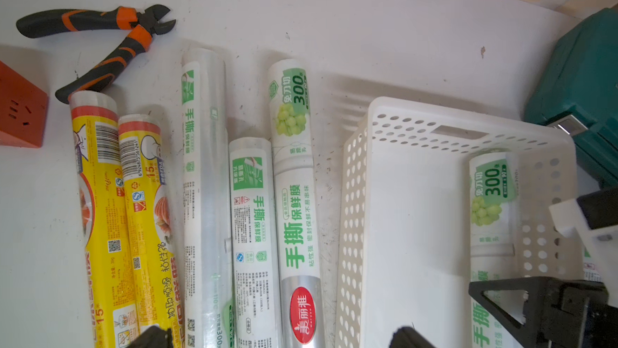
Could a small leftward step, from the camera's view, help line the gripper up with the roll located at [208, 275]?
yes
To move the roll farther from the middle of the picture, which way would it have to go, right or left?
left
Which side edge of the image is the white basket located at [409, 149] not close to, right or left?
left
